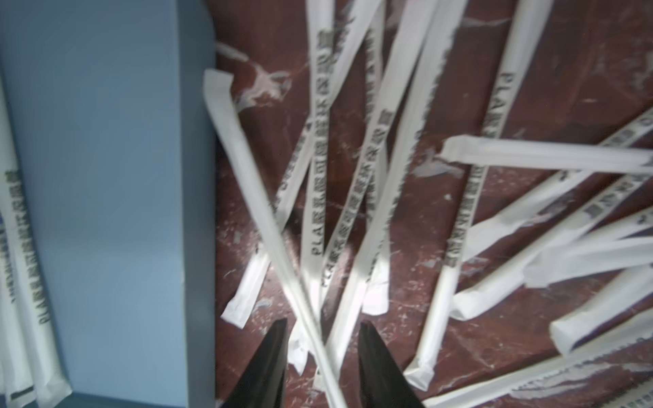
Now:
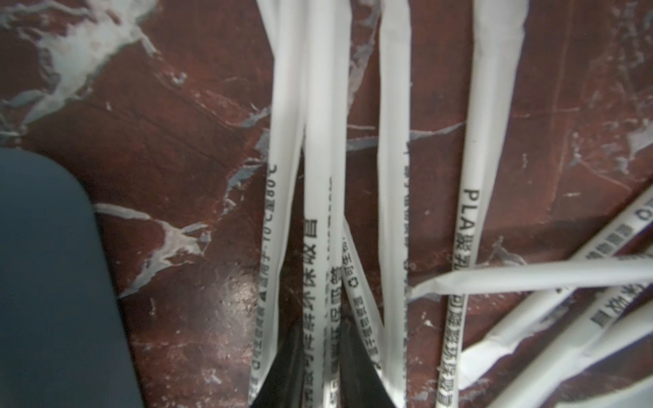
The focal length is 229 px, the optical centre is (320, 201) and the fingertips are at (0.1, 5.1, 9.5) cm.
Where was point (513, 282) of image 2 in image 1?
[529, 156]
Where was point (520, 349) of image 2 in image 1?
[518, 236]
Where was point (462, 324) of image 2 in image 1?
[477, 194]
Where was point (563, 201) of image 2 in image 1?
[581, 106]
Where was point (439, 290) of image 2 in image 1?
[464, 153]
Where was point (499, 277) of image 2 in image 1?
[518, 149]
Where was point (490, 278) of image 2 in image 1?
[510, 148]
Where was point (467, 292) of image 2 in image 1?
[487, 162]
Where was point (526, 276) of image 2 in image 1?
[541, 153]
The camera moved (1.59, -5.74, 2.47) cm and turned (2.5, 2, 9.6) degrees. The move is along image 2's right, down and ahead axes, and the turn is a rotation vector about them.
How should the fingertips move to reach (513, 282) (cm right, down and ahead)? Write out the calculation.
In image 1: (529, 156)
Lens distortion: small
With the camera's turn undone = (529, 156) rotated by (-2.5, -2, -9.6) degrees = (504, 135)
Disparity in y = 135 - 282 = -147 px
Pixels from centre = 135 - 201 = -66 px
Depth = (focal length * move down - pixels from centre * move ahead) / disparity = (229 * (-5.74) - (-66) * 2.47) / (-147) = (-1314.46 - (-163.02)) / (-147) = -1151.44 / (-147) = 7.8 cm
Right of the camera ~ 6.6 cm
Down from the camera ~ 2.6 cm
Offset = (right, down, depth) - fingertips = (6.6, 2.6, 7.8) - (0.1, 5.1, 9.5) = (6.5, -2.5, -1.7) cm
Between the fingers? no
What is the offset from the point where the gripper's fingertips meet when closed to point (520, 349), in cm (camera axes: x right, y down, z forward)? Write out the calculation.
In image 1: (518, 236)
Lens distortion: small
With the camera's turn undone = (518, 236) rotated by (-2.5, -2, -9.6) degrees = (509, 213)
Disparity in y = 213 - 349 = -136 px
Pixels from centre = 213 - 201 = 12 px
Depth = (focal length * move down - pixels from centre * move ahead) / disparity = (229 * (-5.74) - 12 * 2.47) / (-136) = (-1314.46 - 29.64) / (-136) = -1344.1 / (-136) = 9.9 cm
Right of the camera ~ 8.6 cm
Down from the camera ~ 6.0 cm
Offset = (right, down, depth) - fingertips = (8.6, 6.0, 9.9) - (0.1, 5.1, 9.5) = (8.5, 0.9, 0.4) cm
Between the fingers? no
